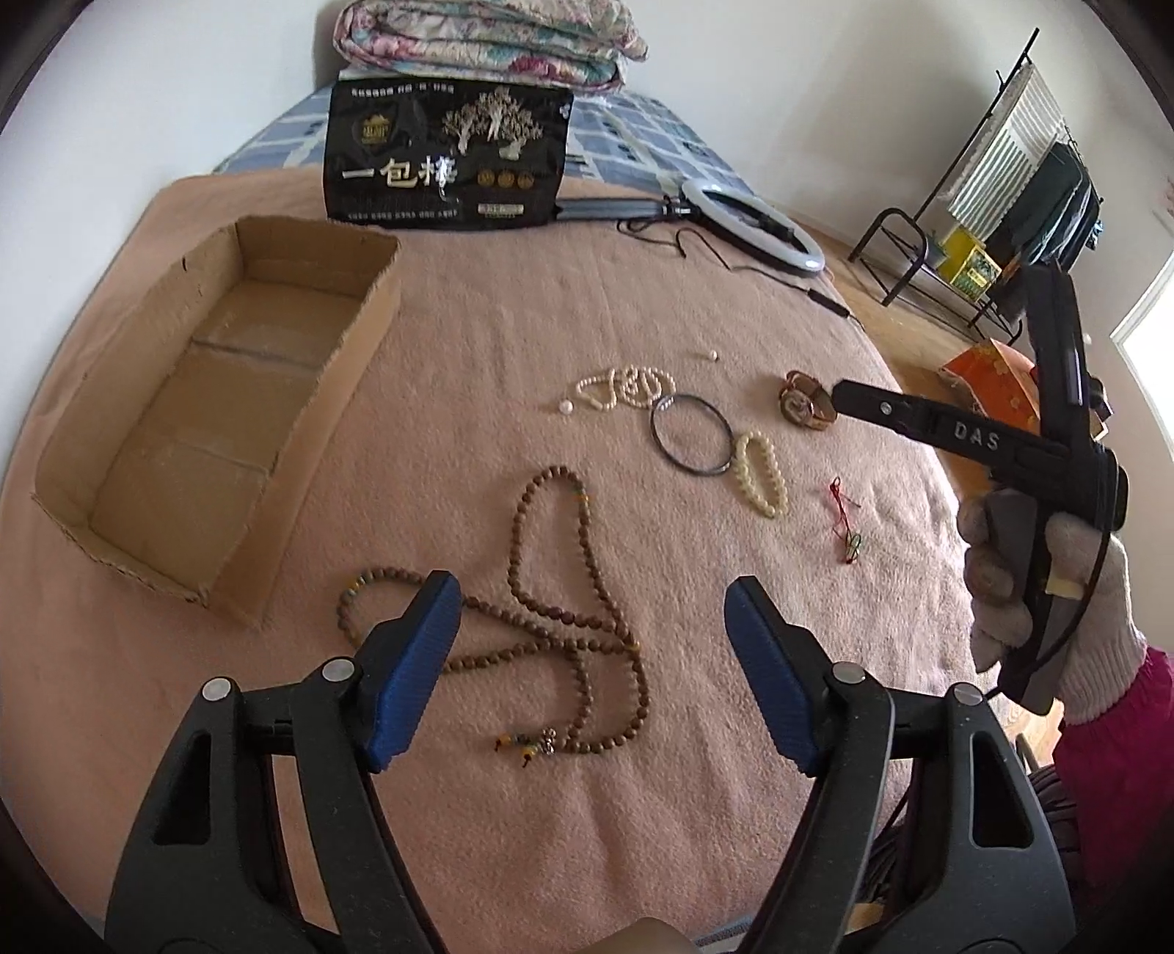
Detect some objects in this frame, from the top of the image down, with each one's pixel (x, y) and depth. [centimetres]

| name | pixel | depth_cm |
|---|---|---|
| black package bag | [406, 152] | 32.2 |
| white ring light | [805, 257] | 55.4 |
| white pearl necklace | [639, 387] | 34.1 |
| brown wooden bracelet | [804, 401] | 36.8 |
| white pearl necklace | [776, 485] | 32.8 |
| brown bead necklace | [551, 740] | 19.1 |

